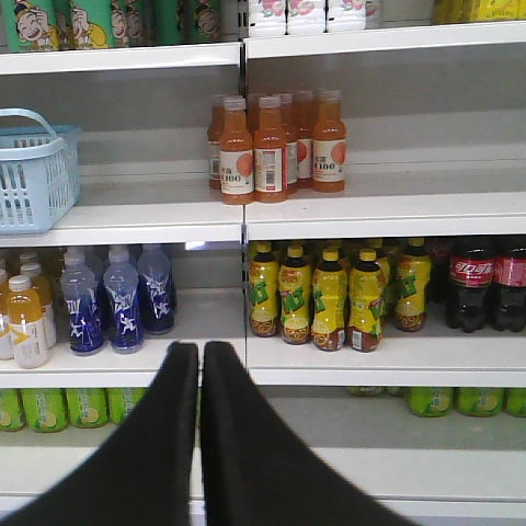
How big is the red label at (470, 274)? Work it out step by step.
Actual size: about 5.5 cm
Edges: (469, 286), (472, 259)
Size in pixels = sqrt((472 - 469)^2 + (286 - 259)^2) = 27 px
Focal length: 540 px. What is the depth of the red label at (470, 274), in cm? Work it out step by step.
Depth = focal length * actual size / size in pixels = 540 * 5.5 / 27 = 110.0 cm
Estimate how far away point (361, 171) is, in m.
1.23
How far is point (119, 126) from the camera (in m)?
1.25
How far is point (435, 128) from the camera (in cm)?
119.3
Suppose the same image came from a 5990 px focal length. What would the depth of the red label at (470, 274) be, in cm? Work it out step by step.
Depth = focal length * actual size / size in pixels = 5990 * 5.5 / 27 = 1220.2 cm
